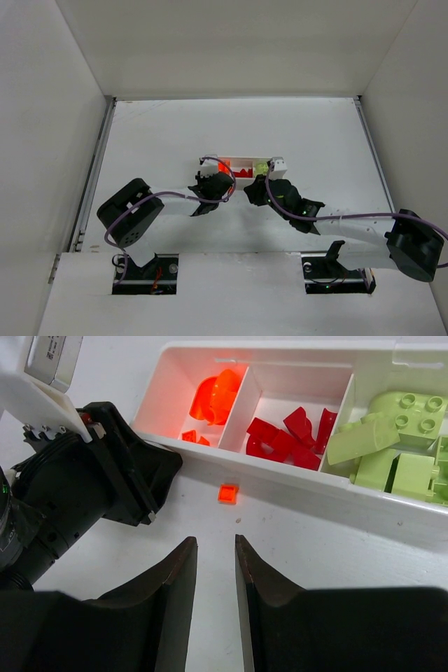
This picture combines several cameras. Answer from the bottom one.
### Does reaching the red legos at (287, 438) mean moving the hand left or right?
Right

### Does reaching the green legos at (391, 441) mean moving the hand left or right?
Right

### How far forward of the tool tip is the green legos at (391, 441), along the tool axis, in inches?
2.5 inches

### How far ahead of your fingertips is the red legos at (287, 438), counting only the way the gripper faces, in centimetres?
10.0 centimetres

